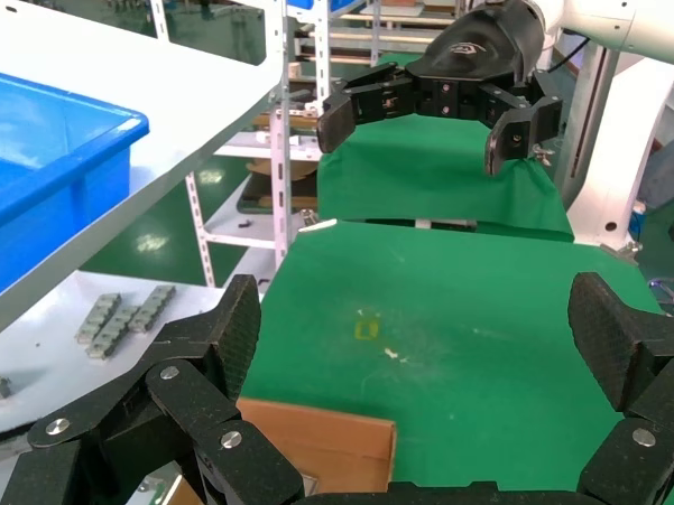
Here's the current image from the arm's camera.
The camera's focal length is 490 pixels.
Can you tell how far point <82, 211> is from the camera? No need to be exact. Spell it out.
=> thirty-five centimetres
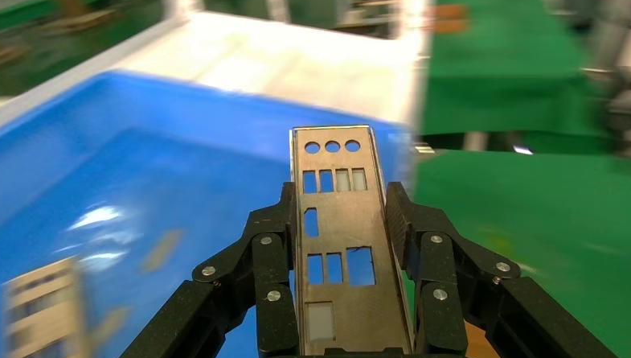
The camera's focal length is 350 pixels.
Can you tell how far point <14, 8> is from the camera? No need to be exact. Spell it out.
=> two hundred forty-one centimetres
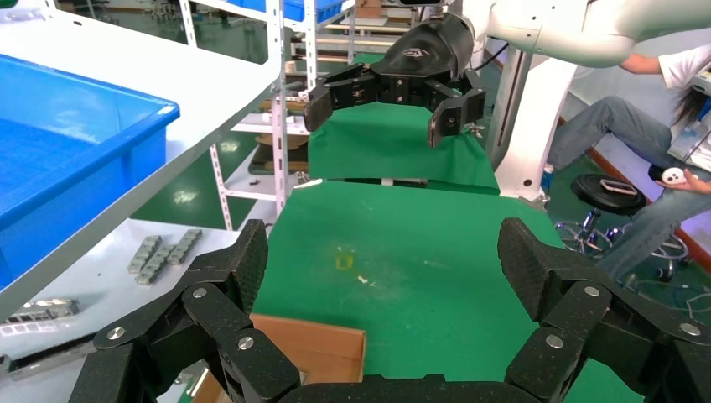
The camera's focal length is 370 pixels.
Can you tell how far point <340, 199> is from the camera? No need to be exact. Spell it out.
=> eighty-five centimetres
